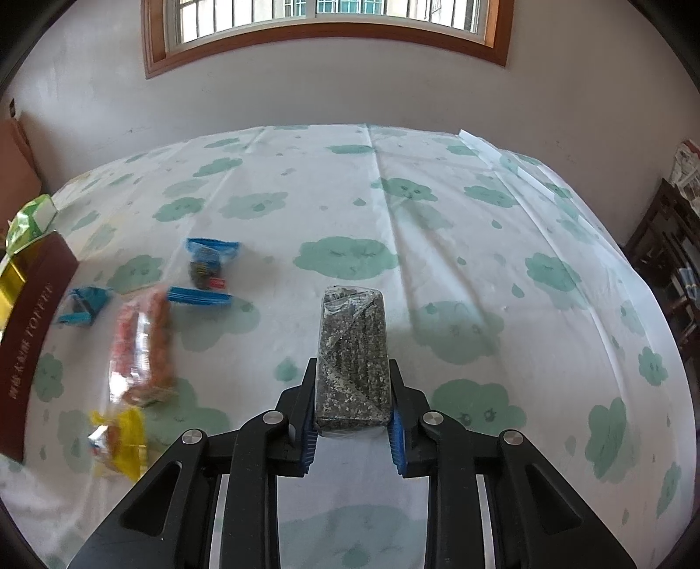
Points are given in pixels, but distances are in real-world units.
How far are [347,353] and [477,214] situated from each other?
21.4 centimetres

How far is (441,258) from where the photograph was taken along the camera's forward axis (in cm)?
19.2

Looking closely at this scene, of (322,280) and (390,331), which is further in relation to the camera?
(322,280)

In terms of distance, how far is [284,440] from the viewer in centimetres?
7.0

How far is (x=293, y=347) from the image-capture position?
0.143m

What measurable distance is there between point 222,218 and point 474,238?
22.4cm

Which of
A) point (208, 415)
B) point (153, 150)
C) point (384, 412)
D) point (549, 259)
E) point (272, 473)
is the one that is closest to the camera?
point (272, 473)

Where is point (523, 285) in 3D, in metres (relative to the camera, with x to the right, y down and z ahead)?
(0.135, -0.009, 0.180)

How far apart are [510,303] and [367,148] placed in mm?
275

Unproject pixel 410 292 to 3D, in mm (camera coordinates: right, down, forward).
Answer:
(38, -3, 170)

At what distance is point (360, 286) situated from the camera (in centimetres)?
17.2

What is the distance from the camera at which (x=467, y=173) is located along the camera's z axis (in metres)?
0.299

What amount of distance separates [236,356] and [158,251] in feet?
0.453

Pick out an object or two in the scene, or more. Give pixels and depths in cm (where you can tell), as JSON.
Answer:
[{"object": "yellow sweet", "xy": [118, 442]}, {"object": "dark speckled bar", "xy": [352, 355], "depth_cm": 9.7}, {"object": "orange snack bag", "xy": [142, 346], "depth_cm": 11.5}]

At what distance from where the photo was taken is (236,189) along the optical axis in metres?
0.250

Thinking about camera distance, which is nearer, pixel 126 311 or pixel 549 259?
pixel 126 311

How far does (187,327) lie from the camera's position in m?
0.147

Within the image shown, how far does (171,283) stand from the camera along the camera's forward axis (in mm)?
168
